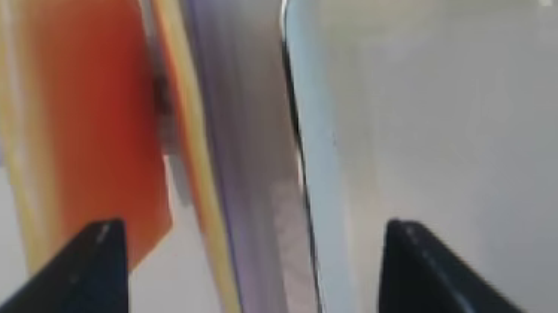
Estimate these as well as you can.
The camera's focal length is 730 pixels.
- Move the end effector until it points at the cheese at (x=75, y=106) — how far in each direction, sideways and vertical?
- The offset is 3.9 cm to the left and 0.5 cm up.
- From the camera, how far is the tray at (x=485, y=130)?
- It's about 22.4 cm away.
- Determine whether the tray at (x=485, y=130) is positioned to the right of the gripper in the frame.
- yes
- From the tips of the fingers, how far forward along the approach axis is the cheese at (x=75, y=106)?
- The cheese at (x=75, y=106): 4.7 cm.
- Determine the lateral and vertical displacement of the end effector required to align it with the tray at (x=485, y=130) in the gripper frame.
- To center the tray at (x=485, y=130) on the tool axis, the gripper moves 7.3 cm to the right and 2.6 cm down.
